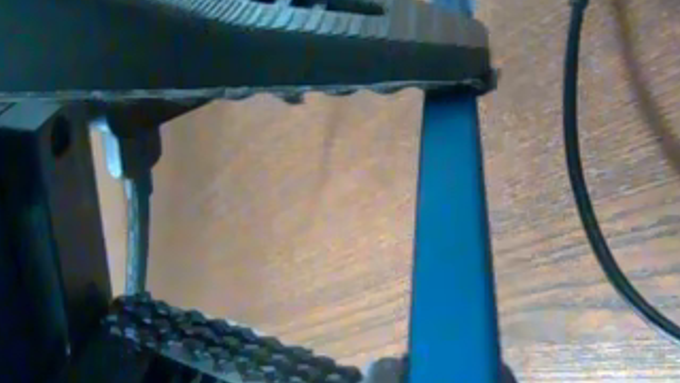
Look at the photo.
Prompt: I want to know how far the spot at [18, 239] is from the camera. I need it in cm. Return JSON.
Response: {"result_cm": 14.1}

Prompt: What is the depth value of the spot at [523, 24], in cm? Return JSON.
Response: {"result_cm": 25.0}

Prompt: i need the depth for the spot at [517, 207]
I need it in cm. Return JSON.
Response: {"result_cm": 25.7}

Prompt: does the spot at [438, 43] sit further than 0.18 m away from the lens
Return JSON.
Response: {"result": false}

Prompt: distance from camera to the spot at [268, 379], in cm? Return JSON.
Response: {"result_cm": 15.2}

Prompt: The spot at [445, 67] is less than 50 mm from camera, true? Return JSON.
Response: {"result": false}

